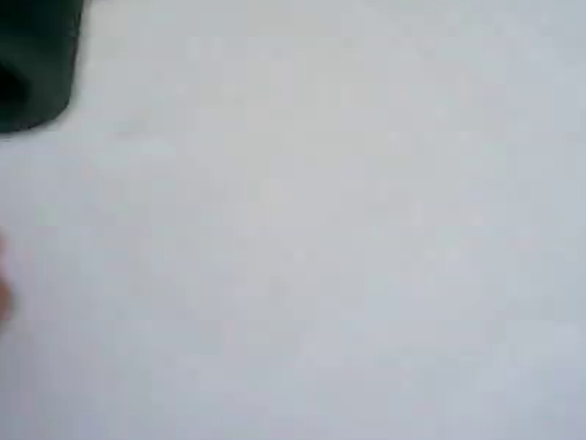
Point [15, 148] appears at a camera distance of 21.7 cm.
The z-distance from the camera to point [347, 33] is 21.6 cm.
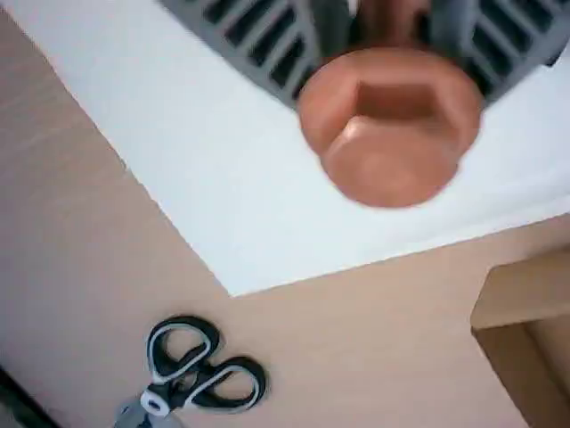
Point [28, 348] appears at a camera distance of 25.6 cm.
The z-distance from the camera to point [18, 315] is 26.2 cm.
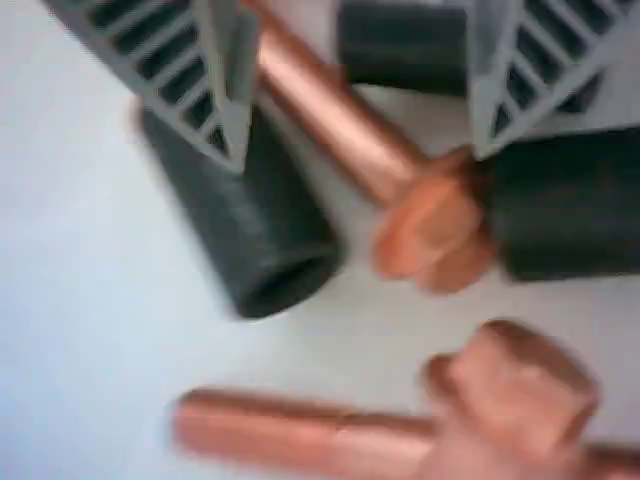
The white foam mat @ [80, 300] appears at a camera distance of 12.8 cm.
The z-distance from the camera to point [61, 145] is 11.8 cm.
